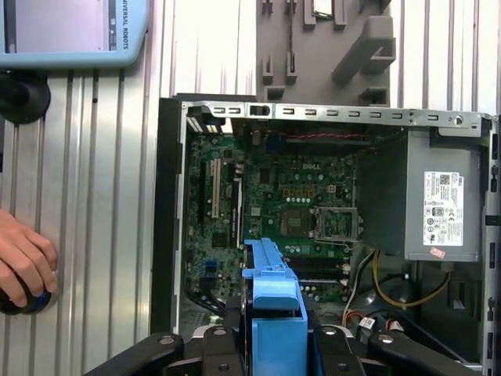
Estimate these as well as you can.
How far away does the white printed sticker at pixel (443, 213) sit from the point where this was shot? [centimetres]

32.4 cm or so.

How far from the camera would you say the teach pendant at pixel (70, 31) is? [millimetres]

That's 454 mm.

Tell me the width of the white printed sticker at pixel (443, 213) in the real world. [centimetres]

Best guess: 4.1 cm.

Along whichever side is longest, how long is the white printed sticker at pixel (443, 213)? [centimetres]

Best guess, 7.7 cm.

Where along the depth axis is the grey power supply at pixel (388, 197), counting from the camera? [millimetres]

About 365 mm from the camera.

